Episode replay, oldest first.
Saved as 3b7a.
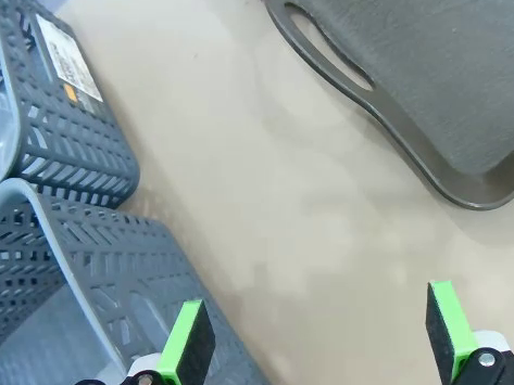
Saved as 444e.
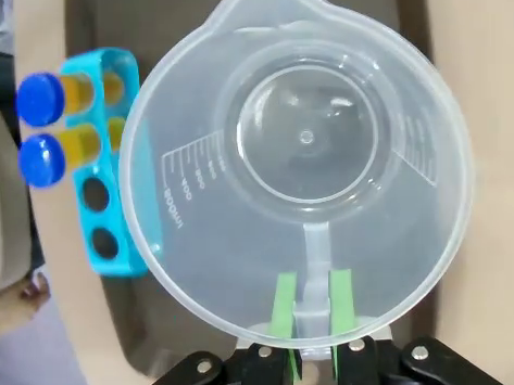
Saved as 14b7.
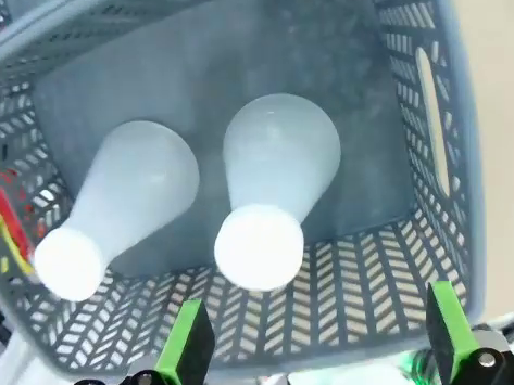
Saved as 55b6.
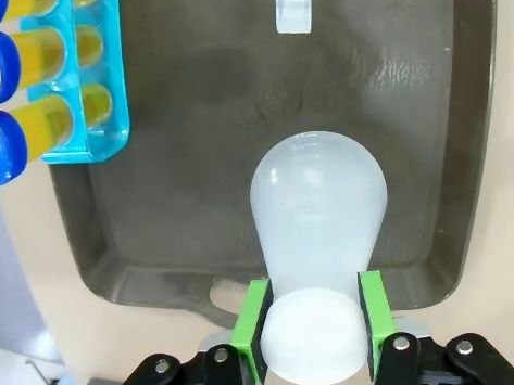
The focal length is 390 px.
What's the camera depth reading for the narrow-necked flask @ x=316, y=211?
The camera is 7.0 inches from the narrow-necked flask @ x=316, y=211.

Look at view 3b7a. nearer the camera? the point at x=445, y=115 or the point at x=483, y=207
The point at x=483, y=207 is in front.

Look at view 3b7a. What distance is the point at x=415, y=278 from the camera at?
Maybe 8.9 inches.

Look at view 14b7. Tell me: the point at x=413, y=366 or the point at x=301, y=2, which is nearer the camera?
The point at x=301, y=2 is in front.

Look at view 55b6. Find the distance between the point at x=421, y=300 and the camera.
Estimated at 10.6 inches.

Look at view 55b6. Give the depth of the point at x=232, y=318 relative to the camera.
Depth: 11.1 inches.

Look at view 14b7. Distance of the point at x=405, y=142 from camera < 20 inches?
yes

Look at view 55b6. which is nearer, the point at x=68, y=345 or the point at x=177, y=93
The point at x=177, y=93 is in front.

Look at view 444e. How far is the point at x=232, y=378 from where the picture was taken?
The point at x=232, y=378 sits about 3.9 inches away.

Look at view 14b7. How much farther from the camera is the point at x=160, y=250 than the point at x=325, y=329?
Around 4.3 inches, I think.

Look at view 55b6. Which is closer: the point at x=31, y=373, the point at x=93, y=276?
The point at x=93, y=276 is closest.

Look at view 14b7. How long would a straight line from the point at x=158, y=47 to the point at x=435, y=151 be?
They're about 7.9 inches apart.

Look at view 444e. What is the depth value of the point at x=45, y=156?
About 8.6 inches from the camera.

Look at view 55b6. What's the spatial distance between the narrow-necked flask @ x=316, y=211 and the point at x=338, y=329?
Best guess: 2.7 inches.

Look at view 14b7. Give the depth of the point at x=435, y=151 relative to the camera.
That's 8.3 inches.

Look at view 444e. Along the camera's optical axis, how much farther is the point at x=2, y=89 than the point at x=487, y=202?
by 6.4 inches

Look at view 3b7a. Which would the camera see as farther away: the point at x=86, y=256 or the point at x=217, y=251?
The point at x=217, y=251 is the farther one.

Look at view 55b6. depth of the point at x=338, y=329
Somewhere near 4.7 inches.

